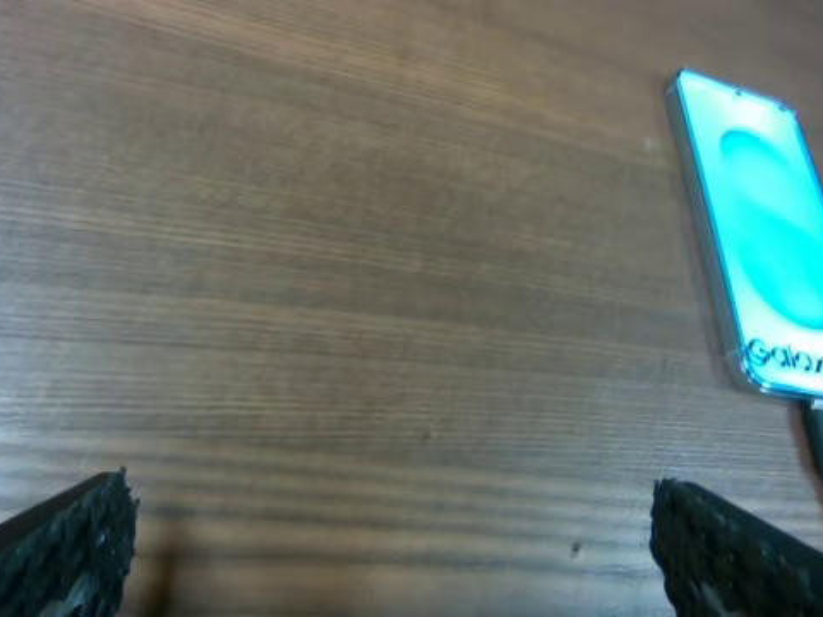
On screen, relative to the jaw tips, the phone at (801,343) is higher.
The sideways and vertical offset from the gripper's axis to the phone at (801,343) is 14.1 cm right and 2.4 cm down.
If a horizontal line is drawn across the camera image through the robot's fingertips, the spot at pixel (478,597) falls below it.
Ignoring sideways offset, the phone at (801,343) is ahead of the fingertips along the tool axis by 9.9 cm.
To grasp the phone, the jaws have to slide right.
